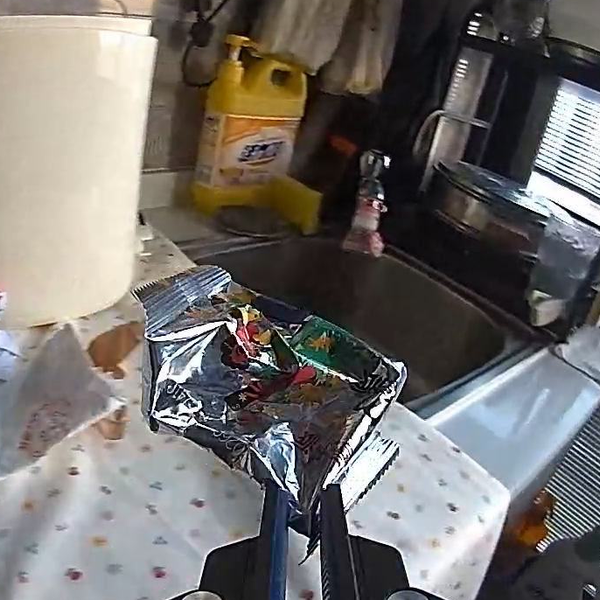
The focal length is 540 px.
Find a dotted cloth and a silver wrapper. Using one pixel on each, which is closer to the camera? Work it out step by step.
Dotted cloth: at (58, 546), depth ≈ 26.2 cm
Silver wrapper: at (266, 384), depth ≈ 14.7 cm
Comparison: 14.7 < 26.2
Closer: silver wrapper
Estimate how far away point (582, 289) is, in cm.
56.3
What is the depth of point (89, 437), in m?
0.335
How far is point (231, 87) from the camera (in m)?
0.615
